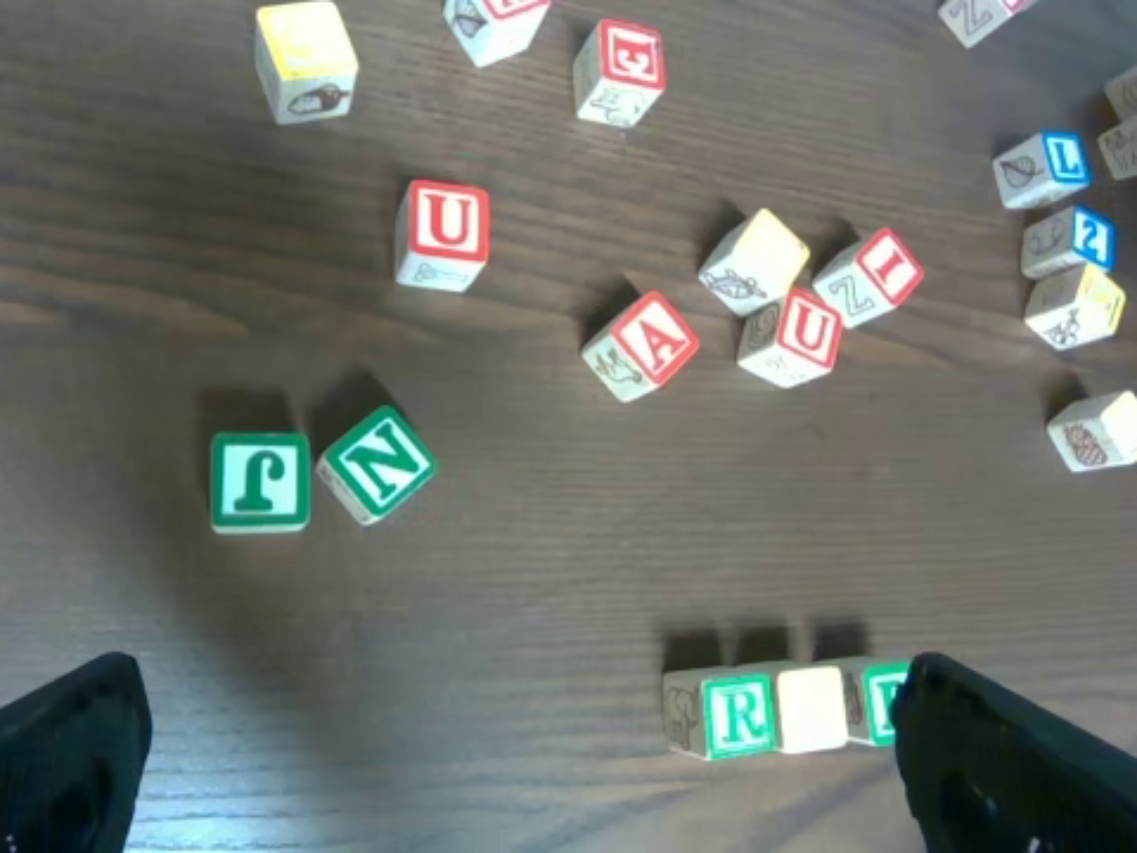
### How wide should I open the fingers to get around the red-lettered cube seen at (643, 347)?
About 4.0 centimetres.

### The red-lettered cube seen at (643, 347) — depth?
About 30.2 centimetres.

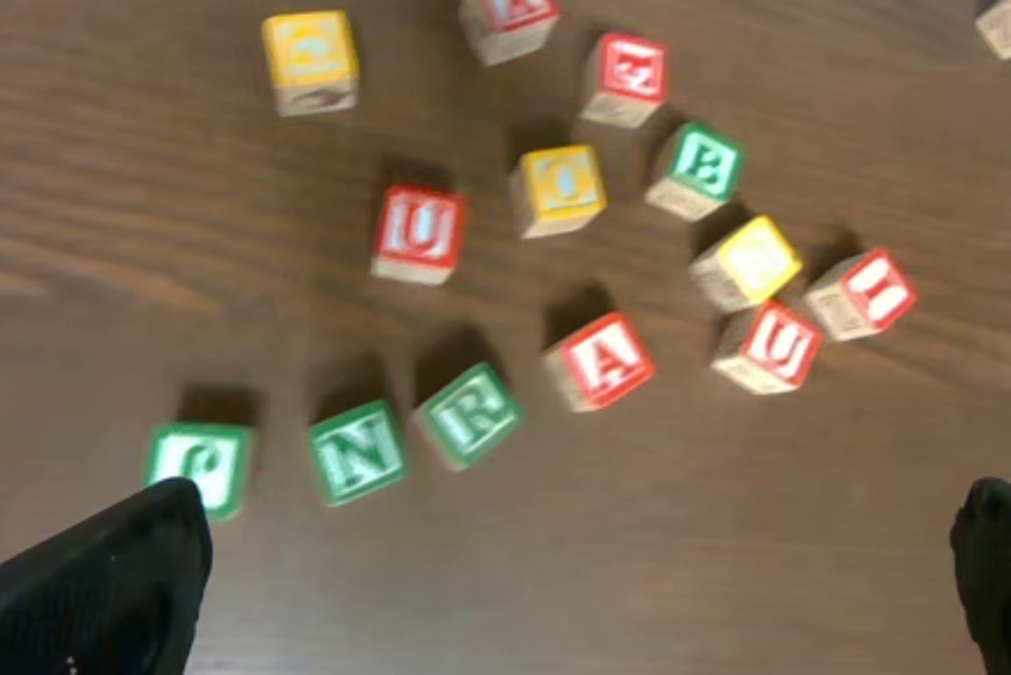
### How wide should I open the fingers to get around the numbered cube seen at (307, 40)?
About 3.3 centimetres.

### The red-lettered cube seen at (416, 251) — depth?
About 29.3 centimetres.

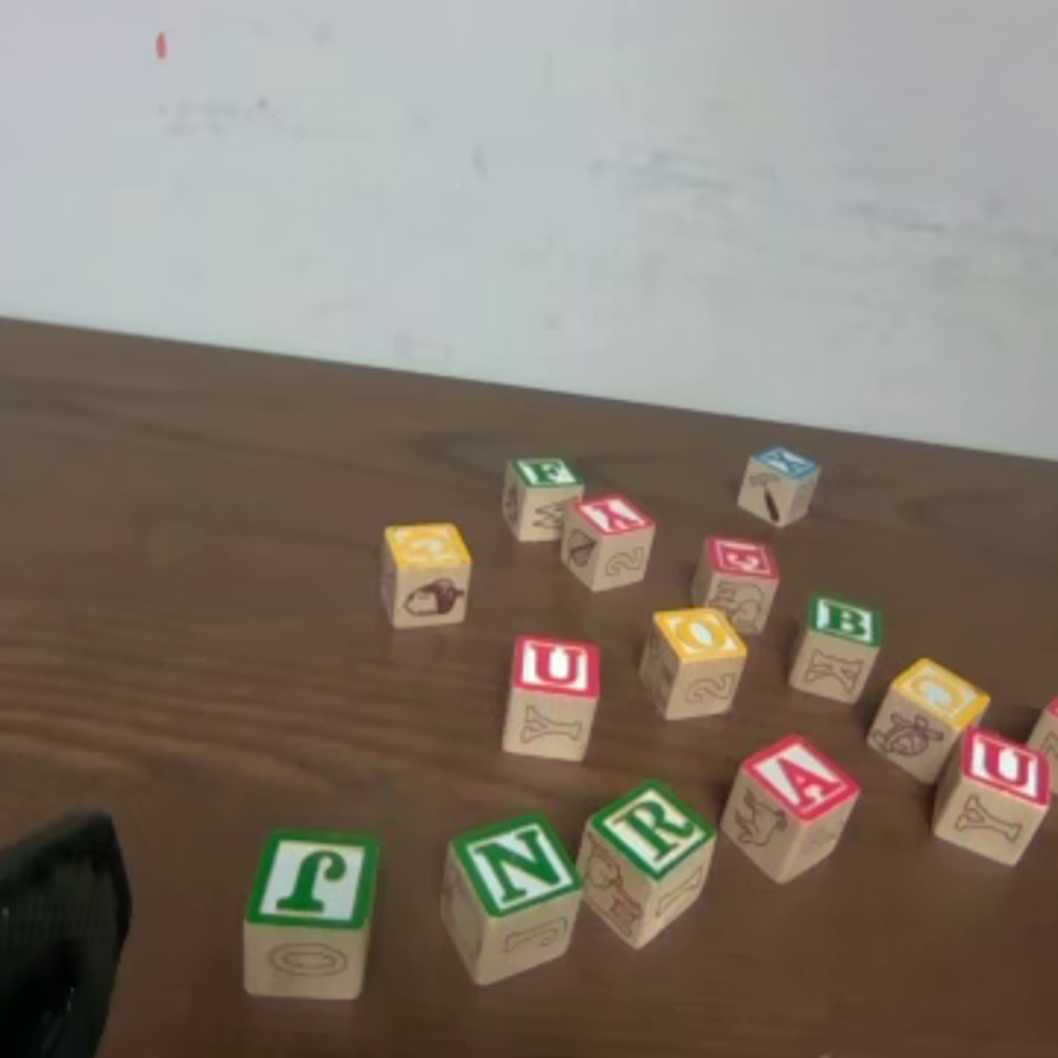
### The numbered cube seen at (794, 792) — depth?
About 30.4 centimetres.

